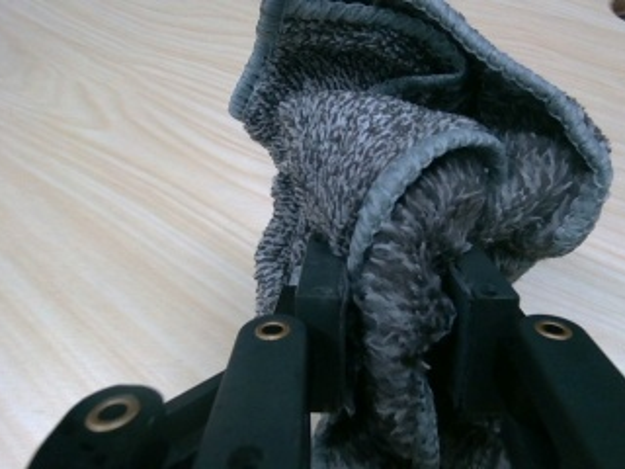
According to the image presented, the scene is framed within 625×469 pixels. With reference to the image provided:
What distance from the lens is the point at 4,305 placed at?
0.22 m

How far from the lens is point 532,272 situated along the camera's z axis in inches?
7.07

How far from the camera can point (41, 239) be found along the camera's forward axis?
24.3 centimetres

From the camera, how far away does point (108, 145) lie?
0.920 feet

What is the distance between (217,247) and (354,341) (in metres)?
0.15

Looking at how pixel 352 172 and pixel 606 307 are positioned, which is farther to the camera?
pixel 606 307

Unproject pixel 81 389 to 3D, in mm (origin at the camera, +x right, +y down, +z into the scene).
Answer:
(-97, 66, 188)

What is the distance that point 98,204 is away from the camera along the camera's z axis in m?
0.25

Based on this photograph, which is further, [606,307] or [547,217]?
[606,307]

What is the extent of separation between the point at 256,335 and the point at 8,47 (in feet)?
1.41

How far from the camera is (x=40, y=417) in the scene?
0.18 m

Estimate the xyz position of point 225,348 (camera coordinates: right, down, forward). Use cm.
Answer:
(-3.7, 4.9, 18.7)

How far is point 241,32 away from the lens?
1.095ft

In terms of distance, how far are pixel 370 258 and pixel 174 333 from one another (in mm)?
143

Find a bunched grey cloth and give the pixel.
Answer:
(426,167)

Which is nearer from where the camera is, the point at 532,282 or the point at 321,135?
the point at 321,135

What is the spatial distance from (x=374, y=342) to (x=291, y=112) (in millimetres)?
57

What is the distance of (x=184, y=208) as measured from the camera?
0.781ft
